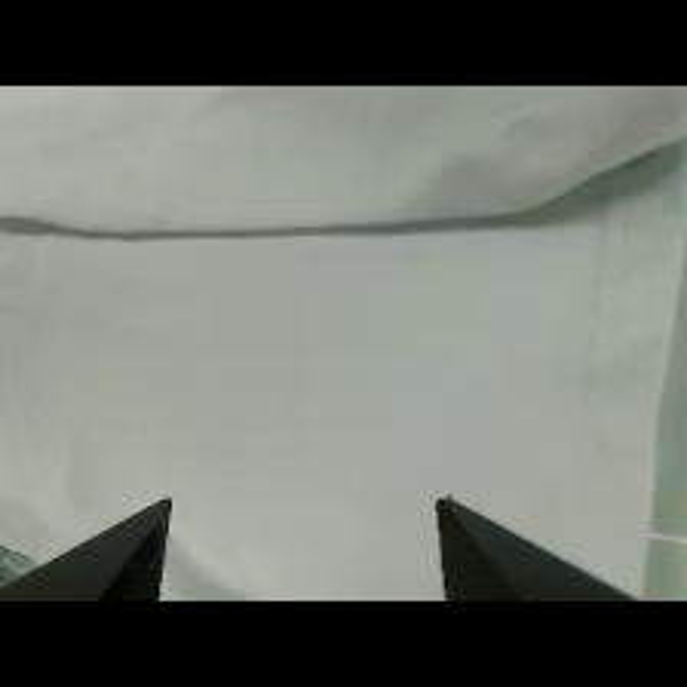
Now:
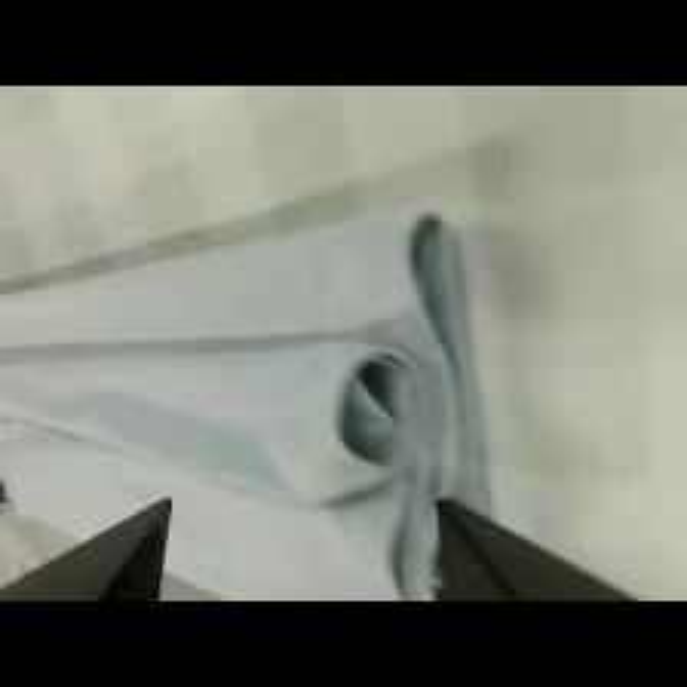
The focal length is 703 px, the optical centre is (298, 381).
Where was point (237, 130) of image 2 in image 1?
out of view
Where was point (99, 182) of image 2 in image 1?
out of view
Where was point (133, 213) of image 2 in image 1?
out of view
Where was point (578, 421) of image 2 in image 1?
out of view
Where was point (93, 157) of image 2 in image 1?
out of view
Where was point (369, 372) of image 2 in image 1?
out of view
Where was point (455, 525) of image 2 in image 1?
on the gripper
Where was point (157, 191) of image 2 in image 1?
out of view
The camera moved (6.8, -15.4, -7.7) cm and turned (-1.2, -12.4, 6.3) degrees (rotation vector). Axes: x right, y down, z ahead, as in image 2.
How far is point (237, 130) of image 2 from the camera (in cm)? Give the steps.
Match in image 1: out of view, so can't triangulate
Depth: about 25.5 cm
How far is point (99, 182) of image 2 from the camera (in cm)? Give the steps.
Match in image 1: out of view, so can't triangulate
Depth: about 33.2 cm
